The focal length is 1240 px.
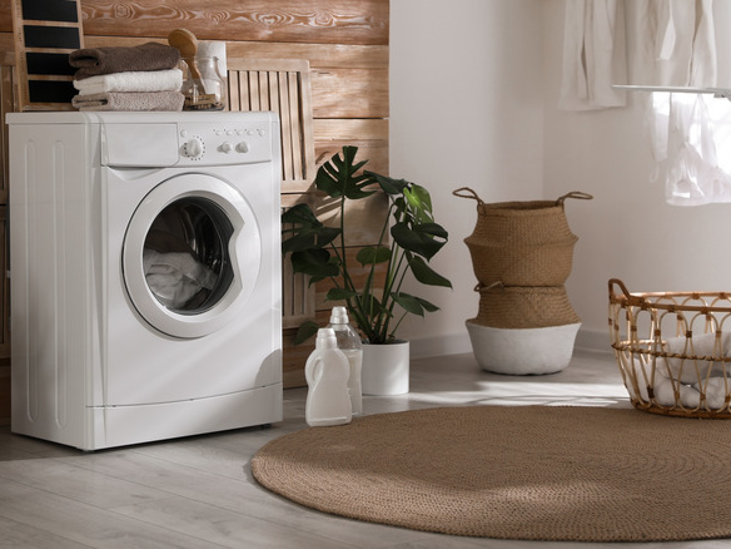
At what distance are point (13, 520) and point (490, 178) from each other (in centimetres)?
268

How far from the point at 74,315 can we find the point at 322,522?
907mm

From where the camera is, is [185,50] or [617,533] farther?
[185,50]

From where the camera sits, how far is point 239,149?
9.98ft

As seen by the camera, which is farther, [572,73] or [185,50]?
[572,73]

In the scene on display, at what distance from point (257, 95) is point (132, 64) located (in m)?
0.75

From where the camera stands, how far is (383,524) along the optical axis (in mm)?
2278

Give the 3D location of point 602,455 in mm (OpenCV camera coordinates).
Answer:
(531, 405, 2793)

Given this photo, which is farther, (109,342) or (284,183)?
(284,183)

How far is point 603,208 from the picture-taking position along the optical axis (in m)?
4.58

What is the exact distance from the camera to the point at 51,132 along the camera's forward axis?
2885 mm

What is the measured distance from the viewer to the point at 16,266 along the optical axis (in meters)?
3.04

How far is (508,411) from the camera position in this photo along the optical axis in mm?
3333

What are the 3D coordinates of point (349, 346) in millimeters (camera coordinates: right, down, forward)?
(-40, 184, 3168)

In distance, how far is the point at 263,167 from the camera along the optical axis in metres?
3.11

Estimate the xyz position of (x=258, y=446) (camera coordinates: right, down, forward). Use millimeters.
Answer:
(-257, 413, 2966)

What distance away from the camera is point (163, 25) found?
11.5 feet

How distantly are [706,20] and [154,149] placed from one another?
6.68ft

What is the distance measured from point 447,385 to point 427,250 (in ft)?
1.48

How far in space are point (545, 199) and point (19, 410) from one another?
2331mm

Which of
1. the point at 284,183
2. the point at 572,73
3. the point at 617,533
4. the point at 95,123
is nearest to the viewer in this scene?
the point at 617,533

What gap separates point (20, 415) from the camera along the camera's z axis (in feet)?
10.1

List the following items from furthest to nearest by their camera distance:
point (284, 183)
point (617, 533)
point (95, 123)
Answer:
point (284, 183)
point (95, 123)
point (617, 533)
